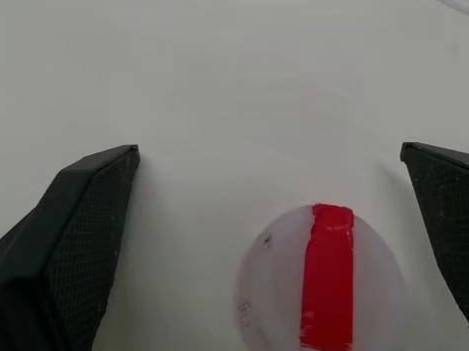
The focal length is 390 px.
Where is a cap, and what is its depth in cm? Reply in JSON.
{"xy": [322, 284], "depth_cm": 8.1}
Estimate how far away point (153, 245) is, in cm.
9.6
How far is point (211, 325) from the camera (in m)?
0.087
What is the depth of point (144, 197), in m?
0.102
